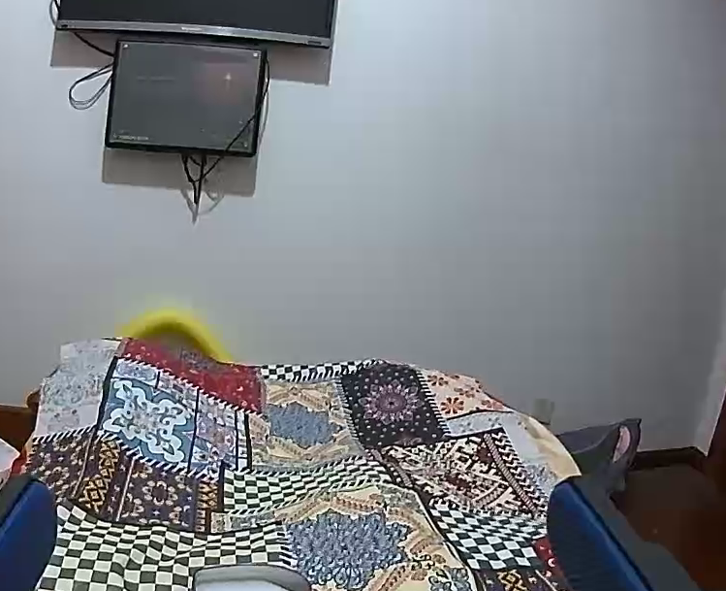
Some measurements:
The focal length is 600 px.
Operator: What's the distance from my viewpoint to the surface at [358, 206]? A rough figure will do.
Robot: 1.7 meters or so.
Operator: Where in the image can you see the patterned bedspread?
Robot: [379, 484]
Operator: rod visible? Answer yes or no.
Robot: no
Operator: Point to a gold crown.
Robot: The camera can't see the gold crown from here.
